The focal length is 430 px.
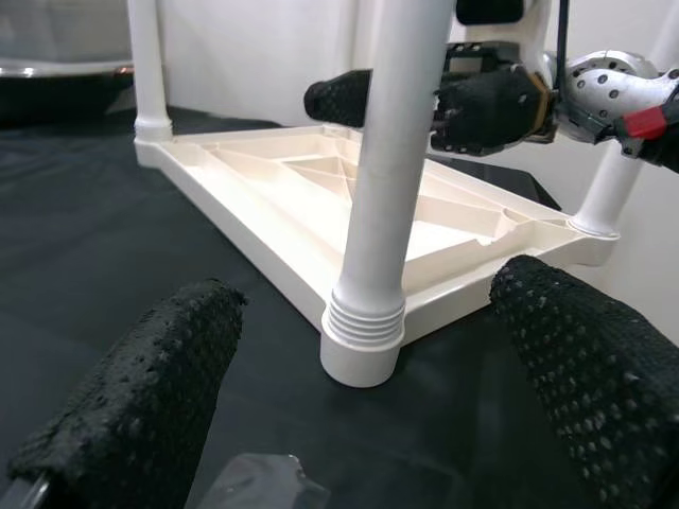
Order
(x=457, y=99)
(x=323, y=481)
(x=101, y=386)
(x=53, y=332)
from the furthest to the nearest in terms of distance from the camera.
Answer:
(x=53, y=332), (x=323, y=481), (x=457, y=99), (x=101, y=386)

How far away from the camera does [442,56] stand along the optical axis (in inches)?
7.28

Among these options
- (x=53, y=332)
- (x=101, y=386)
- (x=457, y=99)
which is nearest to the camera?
(x=101, y=386)

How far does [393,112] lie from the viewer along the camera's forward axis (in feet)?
0.63

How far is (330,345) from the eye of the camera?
0.26 m

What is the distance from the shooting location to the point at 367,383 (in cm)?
26.9

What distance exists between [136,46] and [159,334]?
0.55m

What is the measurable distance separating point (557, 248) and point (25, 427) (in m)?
0.40

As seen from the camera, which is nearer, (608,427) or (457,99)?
(608,427)

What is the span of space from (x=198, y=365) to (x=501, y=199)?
466mm

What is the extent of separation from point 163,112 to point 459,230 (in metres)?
0.39

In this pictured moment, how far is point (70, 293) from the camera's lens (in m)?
0.32

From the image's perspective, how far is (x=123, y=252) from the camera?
375 millimetres

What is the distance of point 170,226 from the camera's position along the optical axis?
42.4cm

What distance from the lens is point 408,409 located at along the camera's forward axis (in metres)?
0.27

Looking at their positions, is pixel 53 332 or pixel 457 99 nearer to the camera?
pixel 457 99

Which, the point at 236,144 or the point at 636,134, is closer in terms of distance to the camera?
the point at 636,134

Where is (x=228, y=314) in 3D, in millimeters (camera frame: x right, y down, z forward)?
(-24, 13, 93)

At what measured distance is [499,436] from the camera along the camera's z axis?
0.846 ft

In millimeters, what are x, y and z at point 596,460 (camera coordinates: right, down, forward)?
(39, 32, 67)

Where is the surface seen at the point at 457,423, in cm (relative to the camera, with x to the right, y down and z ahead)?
(7.1, 10.6, 26.5)

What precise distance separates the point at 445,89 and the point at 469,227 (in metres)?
0.32

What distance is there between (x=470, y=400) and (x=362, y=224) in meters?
0.15
